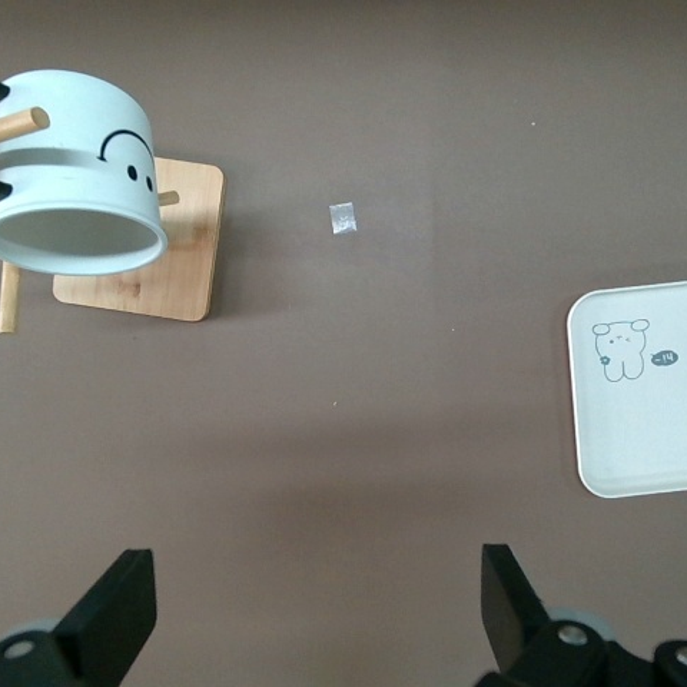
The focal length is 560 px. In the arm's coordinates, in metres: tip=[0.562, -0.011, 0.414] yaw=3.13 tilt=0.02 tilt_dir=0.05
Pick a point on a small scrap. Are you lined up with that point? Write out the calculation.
Small scrap: pixel (345, 218)
Where the gripper would land: (354, 374)
Offset right in the picture ≈ -0.006 m
Offset up in the picture ≈ 0.160 m
Picture right, in the arm's axes = (cos(yaw), sin(yaw)) = (cos(3.13), sin(3.13)) = (-1.000, 0.012)
Picture up, in the arm's axes = (-sin(yaw), cos(yaw)) = (-0.012, -1.000)
Move = offset right * picture right + offset up * picture up = -0.006 * (-1.000, 0.012) + 0.160 * (-0.012, -1.000) = (0.004, -0.160) m
New position = tip + move = (0.562, -0.011) + (0.004, -0.160) = (0.566, -0.171) m
Distance to move = sqrt(0.004^2 + (-0.160)^2) = 0.160 m
Lined up (within 0.02 m)? 0.160 >= 0.02, so no
